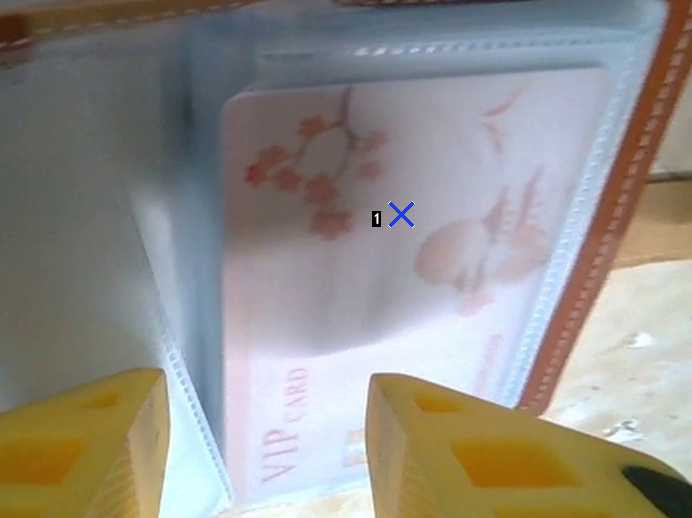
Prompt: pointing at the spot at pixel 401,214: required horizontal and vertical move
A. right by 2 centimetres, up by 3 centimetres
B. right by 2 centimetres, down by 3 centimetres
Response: A.

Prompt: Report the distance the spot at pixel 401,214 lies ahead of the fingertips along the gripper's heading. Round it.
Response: 1 centimetre

